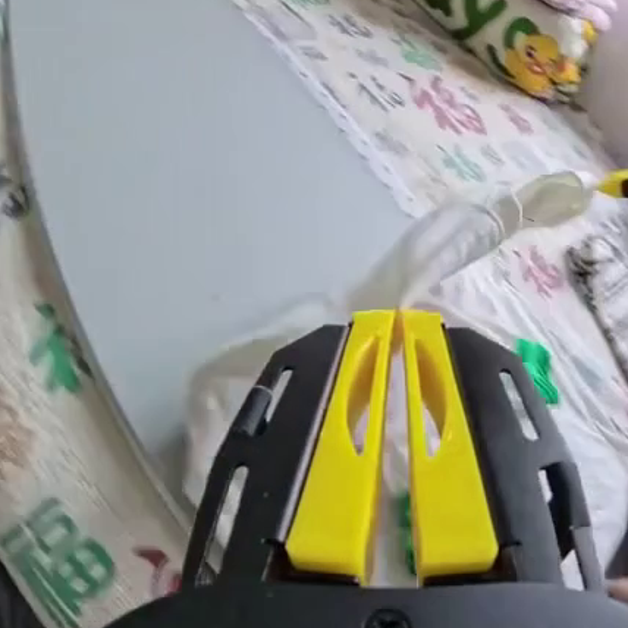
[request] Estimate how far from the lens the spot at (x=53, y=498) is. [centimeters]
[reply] 32.3
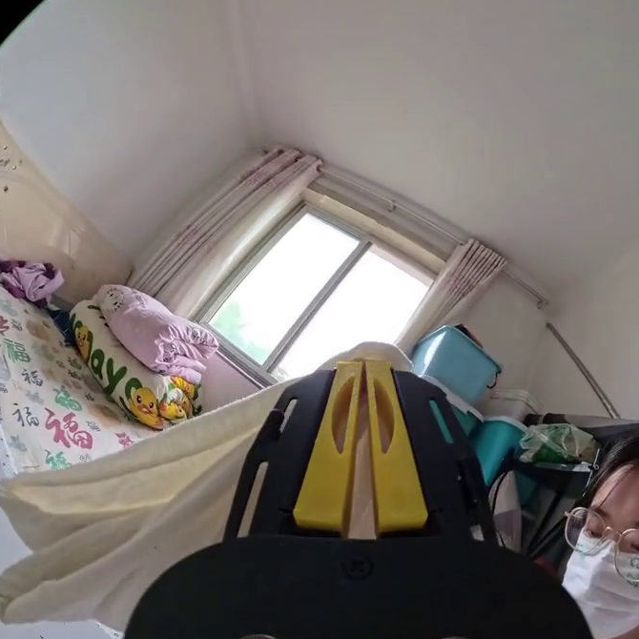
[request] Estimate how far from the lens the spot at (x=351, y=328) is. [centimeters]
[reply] 222.2
